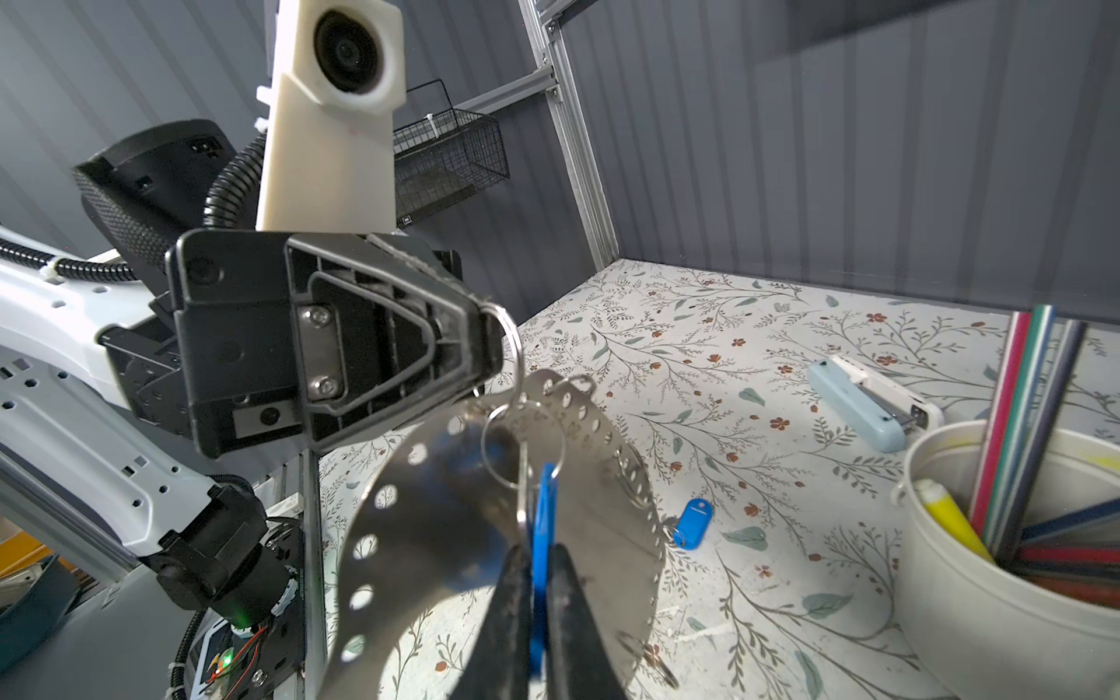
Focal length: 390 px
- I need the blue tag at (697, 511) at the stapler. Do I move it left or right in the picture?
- Right.
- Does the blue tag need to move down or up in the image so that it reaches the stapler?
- Up.
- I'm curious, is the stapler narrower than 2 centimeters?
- No.
